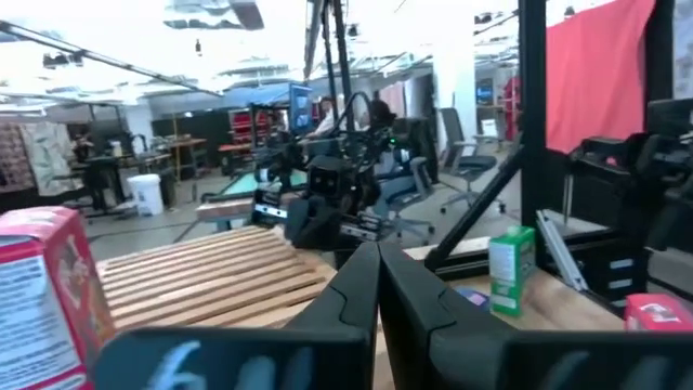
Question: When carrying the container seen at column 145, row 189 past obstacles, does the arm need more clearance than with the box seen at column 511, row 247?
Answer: Yes.

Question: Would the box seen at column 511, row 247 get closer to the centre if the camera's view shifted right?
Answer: Yes.

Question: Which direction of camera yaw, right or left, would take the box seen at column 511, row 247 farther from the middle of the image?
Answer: Left.

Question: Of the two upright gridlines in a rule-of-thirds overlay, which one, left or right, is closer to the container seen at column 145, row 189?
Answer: Left.

